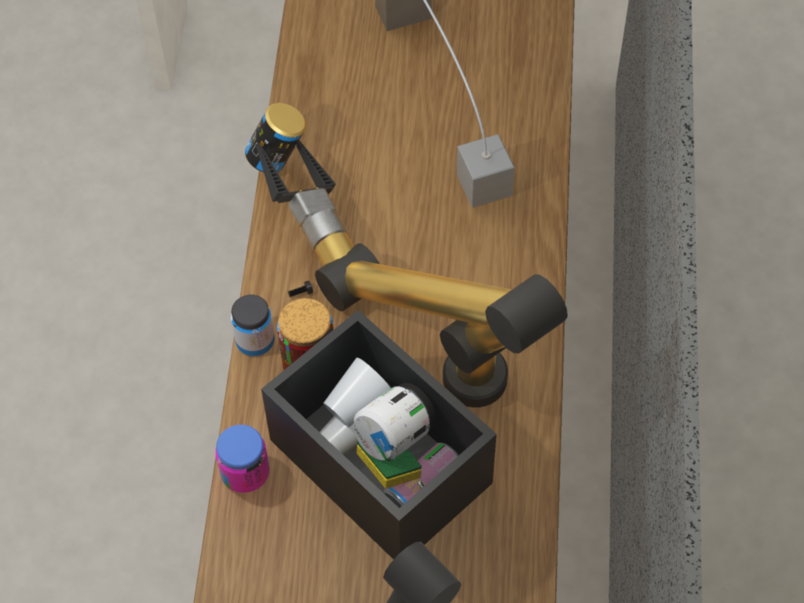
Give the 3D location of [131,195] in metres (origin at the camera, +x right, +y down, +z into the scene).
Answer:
(-0.634, -0.249, 3.874)

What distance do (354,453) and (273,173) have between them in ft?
1.66

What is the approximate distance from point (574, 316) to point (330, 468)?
4.362 ft

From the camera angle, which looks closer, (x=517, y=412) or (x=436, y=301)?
(x=436, y=301)

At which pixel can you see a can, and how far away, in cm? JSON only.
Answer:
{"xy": [276, 136], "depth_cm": 278.7}

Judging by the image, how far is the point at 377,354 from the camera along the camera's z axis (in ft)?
8.46

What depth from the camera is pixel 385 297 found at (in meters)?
2.60

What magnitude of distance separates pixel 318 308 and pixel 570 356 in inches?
45.88

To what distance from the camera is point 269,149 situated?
9.228 ft

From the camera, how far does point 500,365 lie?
265.9 cm

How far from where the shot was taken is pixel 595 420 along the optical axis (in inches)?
139.73

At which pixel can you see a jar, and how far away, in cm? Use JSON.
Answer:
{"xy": [242, 458], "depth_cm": 251.1}

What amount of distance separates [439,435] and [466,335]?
17.9 cm

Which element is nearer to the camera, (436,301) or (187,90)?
(436,301)

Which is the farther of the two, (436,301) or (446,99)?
(446,99)

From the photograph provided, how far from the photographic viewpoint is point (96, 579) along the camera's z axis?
3.37 metres

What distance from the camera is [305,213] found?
108.28 inches

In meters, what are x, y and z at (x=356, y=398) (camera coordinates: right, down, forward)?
(-0.070, 0.148, 2.523)

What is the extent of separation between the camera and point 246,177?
12.781 ft
